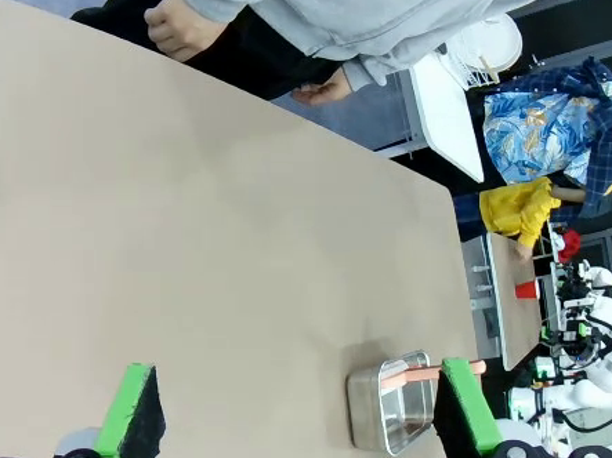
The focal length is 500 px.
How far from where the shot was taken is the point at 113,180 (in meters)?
0.407

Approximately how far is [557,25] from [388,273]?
13.271ft

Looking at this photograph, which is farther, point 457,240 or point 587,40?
point 587,40

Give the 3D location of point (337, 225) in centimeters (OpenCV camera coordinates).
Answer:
(4.5, -0.5, 71.0)

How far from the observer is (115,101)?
1.388 feet

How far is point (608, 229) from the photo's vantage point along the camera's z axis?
3.500 metres

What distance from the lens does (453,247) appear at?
3.818 feet

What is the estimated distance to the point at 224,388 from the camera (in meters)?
0.463

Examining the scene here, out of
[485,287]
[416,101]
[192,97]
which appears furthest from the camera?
[485,287]

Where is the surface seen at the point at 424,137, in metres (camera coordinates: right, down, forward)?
(0.314, -0.243, 1.288)

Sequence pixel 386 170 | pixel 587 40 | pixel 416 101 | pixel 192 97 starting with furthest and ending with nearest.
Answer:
pixel 587 40 → pixel 416 101 → pixel 386 170 → pixel 192 97

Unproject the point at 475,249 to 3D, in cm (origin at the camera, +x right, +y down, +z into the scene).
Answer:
(75.2, 8.7, 213.6)

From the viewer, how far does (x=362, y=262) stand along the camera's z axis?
75.2 cm

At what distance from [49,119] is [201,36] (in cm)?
20.3

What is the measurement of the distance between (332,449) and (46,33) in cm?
55.8

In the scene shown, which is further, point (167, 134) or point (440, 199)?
point (440, 199)

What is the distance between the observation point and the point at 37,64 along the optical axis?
35.8cm

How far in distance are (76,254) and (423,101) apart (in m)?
1.130

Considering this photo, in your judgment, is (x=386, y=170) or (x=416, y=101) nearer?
(x=386, y=170)

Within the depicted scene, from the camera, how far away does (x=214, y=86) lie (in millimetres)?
545

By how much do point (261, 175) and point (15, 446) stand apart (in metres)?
0.398

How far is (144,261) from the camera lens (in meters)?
0.417

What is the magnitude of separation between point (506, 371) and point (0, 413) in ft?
6.611
